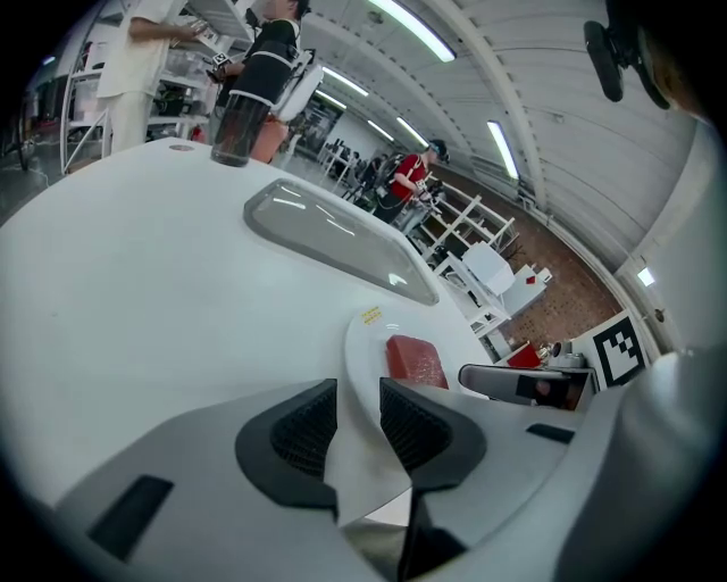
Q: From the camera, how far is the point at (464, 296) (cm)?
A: The point at (464, 296) sits about 150.0 cm away.
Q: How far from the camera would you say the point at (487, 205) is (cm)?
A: Roughly 319.8 cm from the viewpoint.
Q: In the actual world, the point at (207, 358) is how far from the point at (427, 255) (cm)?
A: That's roughly 376.3 cm.
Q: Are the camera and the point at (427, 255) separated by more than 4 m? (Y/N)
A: N
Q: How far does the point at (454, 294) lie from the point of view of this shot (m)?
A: The camera is 1.337 m from the point at (454, 294).
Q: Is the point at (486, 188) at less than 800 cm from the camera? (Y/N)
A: Y
